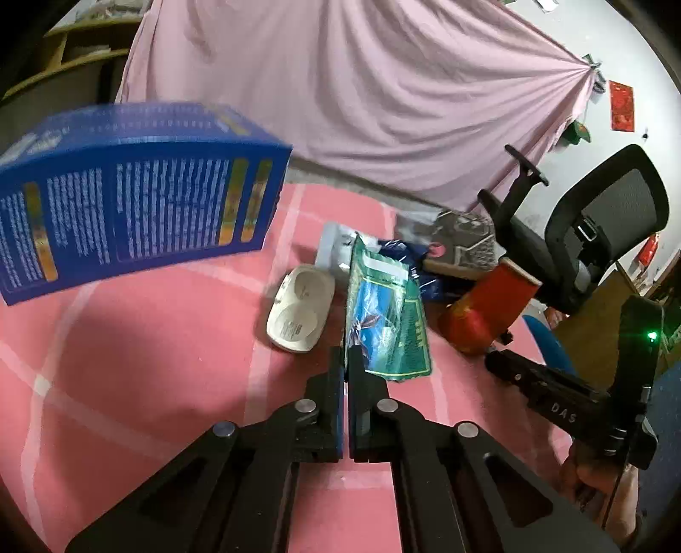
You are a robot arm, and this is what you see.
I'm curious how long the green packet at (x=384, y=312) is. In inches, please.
2.7
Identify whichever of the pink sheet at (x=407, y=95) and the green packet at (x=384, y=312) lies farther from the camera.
pink sheet
